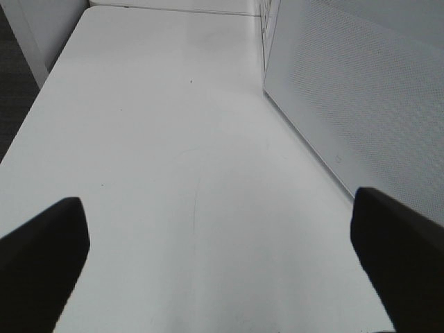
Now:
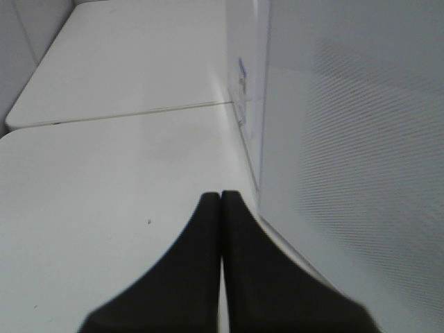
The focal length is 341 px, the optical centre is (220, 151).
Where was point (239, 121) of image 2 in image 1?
[263, 30]
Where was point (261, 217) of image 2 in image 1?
[264, 92]
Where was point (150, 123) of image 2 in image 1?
[196, 20]
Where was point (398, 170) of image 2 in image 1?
[338, 52]
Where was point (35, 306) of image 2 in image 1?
[120, 111]
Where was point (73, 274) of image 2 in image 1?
[142, 100]
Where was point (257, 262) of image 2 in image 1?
on the gripper
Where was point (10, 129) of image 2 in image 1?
[92, 4]
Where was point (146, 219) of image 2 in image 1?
[188, 80]
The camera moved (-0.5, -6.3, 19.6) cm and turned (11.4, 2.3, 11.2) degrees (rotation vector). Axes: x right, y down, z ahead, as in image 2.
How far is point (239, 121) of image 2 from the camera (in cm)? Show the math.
Same point in image 1: (263, 30)
Lens distortion: small
Corrected for the turn = (263, 30) rotated by (-11.4, -2.3, -11.2) degrees = (231, 98)
Disparity in y = 98 - 121 = -23 px
Pixels from centre = 98 - 151 = -53 px
Depth = (focal length × move down - pixels from centre × move ahead) / disparity = (341 × (-6.3) - (-53) × 19.6) / (-23) = (-2148.3 - (-1038.8)) / (-23) = -1109.5 / (-23) = 48.2 cm
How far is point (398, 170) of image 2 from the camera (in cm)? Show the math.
Same point in image 1: (338, 52)
Lens distortion: small
Corrected for the turn = (338, 52) rotated by (-11.4, -2.3, -11.2) degrees = (305, 104)
Disparity in x = 305 - 398 = -93 px
Pixels from centre = 305 - 220 = 85 px
Depth = (focal length × move right - pixels from centre × move ahead) / disparity = (341 × (-0.5) - 85 × 19.6) / (-93) = (-170.5 - 1666) / (-93) = -1836.5 / (-93) = 19.7 cm
